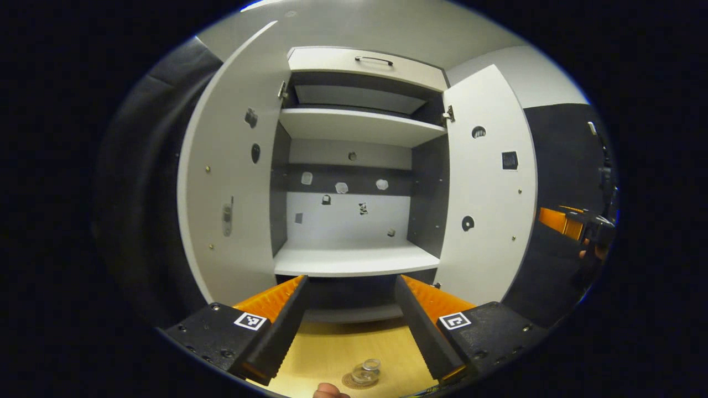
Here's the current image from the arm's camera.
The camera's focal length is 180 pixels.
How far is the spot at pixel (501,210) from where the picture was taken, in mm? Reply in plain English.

The spot at pixel (501,210) appears at a camera distance of 250 millimeters.

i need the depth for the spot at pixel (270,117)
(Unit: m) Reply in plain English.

The spot at pixel (270,117) has a depth from the camera of 0.309 meters.

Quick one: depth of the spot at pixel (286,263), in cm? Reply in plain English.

The depth of the spot at pixel (286,263) is 40.0 centimeters.

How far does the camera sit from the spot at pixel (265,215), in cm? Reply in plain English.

Relative to the camera, the spot at pixel (265,215) sits at a depth of 33.5 centimeters.

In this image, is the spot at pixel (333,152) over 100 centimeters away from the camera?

No.

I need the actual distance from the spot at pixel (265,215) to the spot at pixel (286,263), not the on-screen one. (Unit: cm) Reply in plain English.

distance from the spot at pixel (265,215) to the spot at pixel (286,263) is roughly 16.0 centimeters

